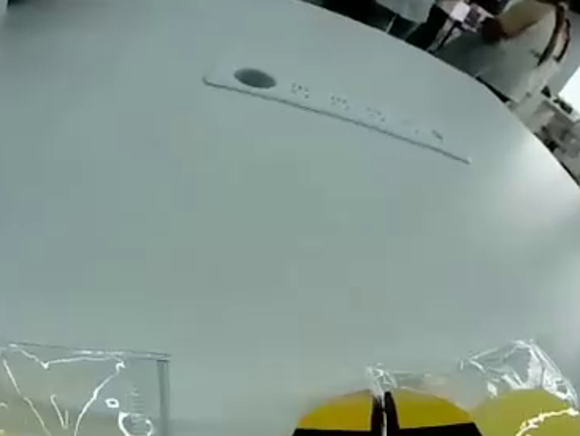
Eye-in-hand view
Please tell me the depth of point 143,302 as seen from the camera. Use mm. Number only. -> 131
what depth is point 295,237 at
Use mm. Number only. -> 183
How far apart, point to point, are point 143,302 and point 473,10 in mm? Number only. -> 3882
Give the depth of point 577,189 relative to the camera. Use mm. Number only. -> 521
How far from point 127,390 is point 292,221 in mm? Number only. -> 125
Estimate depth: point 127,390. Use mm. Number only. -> 104
